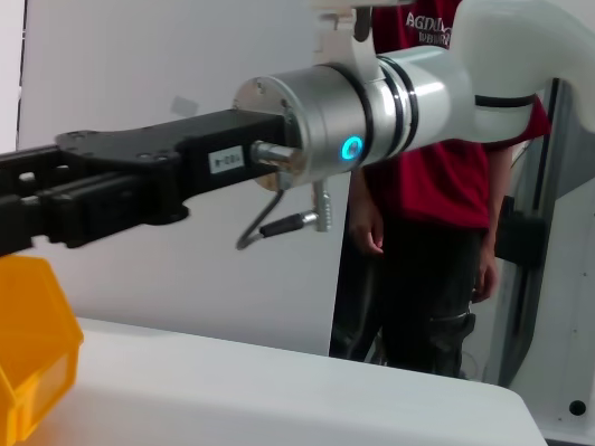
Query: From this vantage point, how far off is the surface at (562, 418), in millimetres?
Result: Approximately 1958 millimetres
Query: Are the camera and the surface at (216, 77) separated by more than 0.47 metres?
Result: Yes
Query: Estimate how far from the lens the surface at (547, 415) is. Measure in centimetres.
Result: Approximately 198 centimetres
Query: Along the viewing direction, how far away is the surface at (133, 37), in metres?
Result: Approximately 0.79 metres
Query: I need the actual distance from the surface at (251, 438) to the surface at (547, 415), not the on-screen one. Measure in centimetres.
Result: Approximately 167 centimetres
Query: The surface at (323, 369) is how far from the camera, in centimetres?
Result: Approximately 72 centimetres
